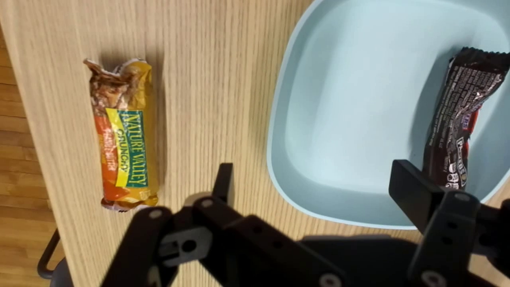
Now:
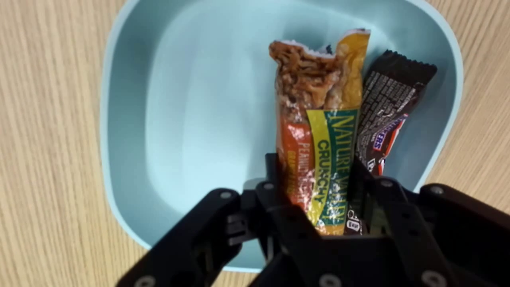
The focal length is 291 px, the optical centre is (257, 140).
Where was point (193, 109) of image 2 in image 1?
[327, 89]
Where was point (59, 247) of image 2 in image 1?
hidden
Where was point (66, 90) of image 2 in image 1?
[234, 76]
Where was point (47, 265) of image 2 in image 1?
hidden
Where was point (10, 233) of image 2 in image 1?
[172, 191]
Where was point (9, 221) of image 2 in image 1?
[174, 181]
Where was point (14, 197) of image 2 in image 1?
[182, 162]
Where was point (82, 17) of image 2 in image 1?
[256, 20]
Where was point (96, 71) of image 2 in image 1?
[258, 61]
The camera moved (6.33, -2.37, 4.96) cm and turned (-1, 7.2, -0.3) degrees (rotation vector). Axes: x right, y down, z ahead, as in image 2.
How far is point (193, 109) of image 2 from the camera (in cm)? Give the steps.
Match in image 1: (327, 89)
Lens distortion: small
Without the rotation = (327, 89) rotated by (1, -7.2, 0.3) degrees = (290, 85)
Disparity in x = 290 − 193 = 97 px
Pixels from centre = 290 − 257 = 33 px
Depth = (focal length × move right − pixels from centre × move ahead) ÷ disparity = (291 × 6.33 − 33 × 4.96) ÷ 97 = (1842.03 − 163.68) ÷ 97 = 1678.35 ÷ 97 = 17.3 cm
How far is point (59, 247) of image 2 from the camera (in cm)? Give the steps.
Match in image 1: hidden, so can't triangulate
Estimated depth ≈ 21.4 cm
